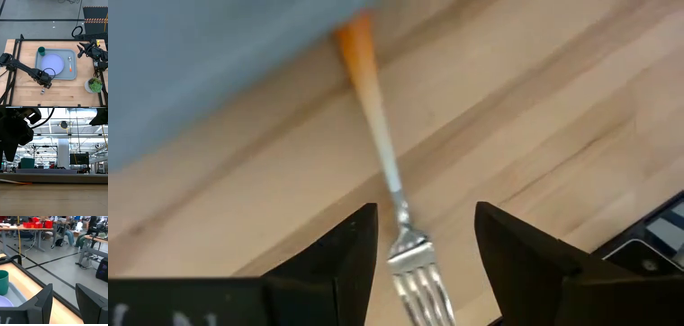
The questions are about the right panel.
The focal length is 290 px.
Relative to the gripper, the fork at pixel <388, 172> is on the left.
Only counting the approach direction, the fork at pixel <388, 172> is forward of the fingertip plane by 3.7 cm.
